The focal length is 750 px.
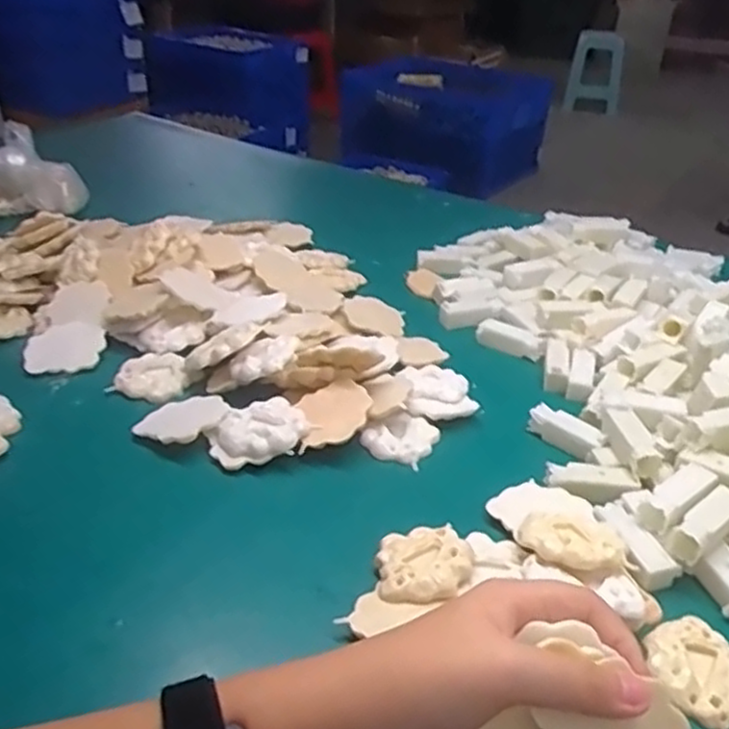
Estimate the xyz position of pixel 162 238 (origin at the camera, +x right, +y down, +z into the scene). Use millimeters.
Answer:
(-197, -121, 745)

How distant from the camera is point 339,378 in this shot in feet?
1.913

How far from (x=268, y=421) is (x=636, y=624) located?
0.279m

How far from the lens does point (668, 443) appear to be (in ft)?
1.688

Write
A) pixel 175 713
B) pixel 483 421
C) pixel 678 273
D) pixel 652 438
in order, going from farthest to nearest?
pixel 678 273 → pixel 483 421 → pixel 652 438 → pixel 175 713

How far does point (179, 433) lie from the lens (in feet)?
1.777

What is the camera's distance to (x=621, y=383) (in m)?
0.603

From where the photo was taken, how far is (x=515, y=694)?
0.274 meters

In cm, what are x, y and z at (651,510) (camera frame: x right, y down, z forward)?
(17.5, 8.9, 45.1)

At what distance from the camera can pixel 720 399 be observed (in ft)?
1.707

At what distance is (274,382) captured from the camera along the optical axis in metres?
0.595

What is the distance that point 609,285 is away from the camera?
28.46 inches

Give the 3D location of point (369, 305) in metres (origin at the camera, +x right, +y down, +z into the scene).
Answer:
(0.005, -0.056, 0.726)

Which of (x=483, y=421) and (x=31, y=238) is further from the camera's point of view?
(x=31, y=238)

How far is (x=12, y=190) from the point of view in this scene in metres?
0.937

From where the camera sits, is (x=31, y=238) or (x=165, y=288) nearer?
(x=165, y=288)

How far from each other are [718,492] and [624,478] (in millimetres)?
62

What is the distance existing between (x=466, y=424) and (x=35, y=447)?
0.322 metres

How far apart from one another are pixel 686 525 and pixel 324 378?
0.275m

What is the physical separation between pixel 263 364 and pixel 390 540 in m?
0.193

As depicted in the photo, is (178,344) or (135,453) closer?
(135,453)

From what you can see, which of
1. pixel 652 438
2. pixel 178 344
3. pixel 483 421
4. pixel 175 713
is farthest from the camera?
pixel 178 344

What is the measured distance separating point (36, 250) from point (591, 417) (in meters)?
0.549
